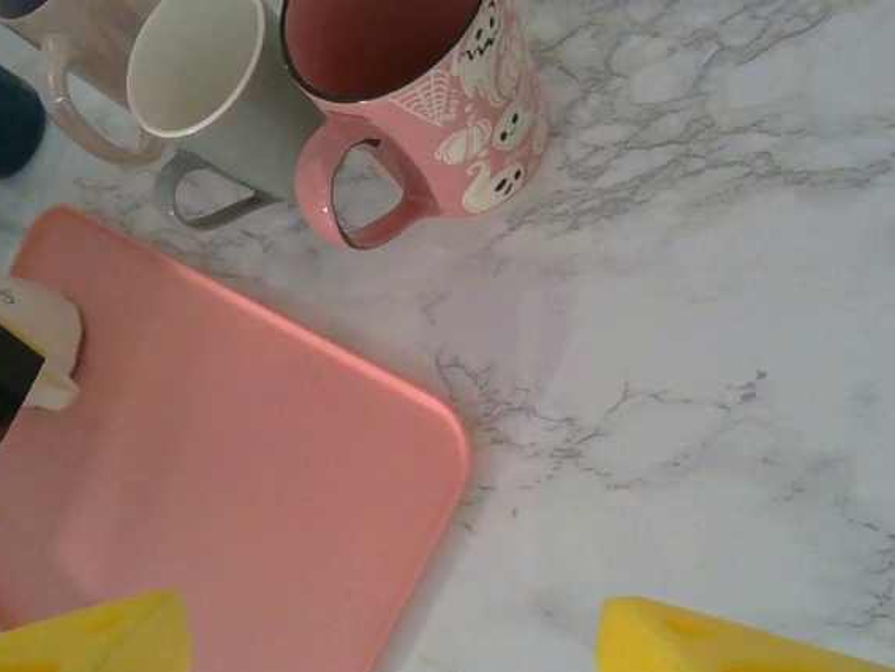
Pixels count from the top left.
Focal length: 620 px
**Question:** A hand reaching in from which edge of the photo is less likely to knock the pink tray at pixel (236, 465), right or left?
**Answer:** right

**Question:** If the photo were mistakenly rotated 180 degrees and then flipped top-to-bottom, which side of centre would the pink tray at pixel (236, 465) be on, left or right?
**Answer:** right

